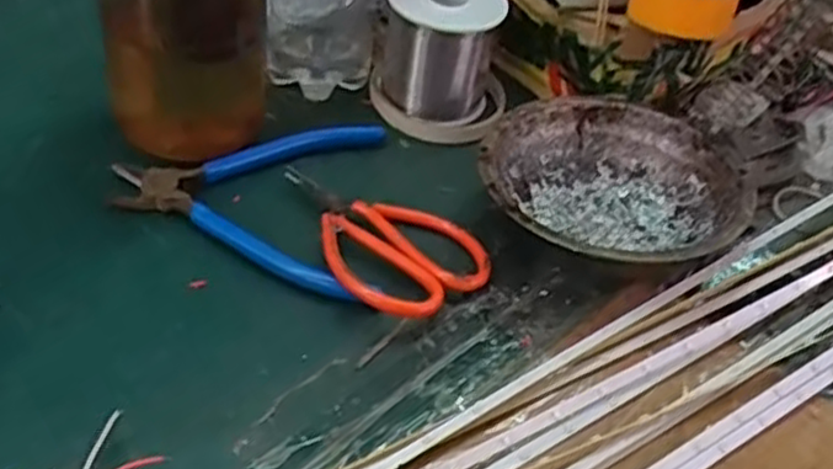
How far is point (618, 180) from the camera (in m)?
0.396
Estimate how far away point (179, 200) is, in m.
0.403
